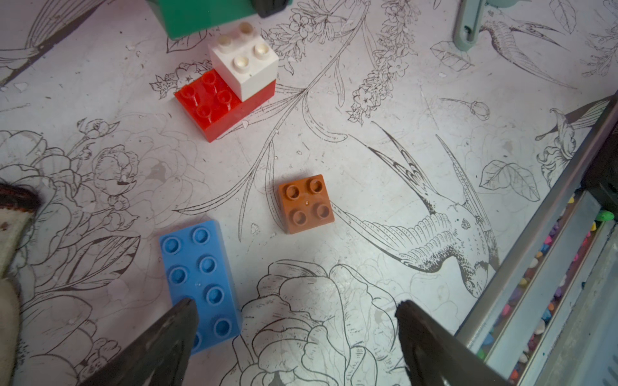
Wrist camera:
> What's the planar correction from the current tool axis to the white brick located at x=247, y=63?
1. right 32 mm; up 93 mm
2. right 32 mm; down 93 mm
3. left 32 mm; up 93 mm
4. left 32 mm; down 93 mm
3
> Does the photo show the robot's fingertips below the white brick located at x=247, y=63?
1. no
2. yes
2
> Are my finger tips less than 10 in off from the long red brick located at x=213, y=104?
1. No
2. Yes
2
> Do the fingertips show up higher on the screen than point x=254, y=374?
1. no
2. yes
2
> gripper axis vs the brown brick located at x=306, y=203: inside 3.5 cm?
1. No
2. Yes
2
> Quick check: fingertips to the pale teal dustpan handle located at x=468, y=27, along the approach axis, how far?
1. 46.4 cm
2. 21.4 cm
2
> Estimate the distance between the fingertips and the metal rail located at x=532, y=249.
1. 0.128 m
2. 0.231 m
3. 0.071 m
2
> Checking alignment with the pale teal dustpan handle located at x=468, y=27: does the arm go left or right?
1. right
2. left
1
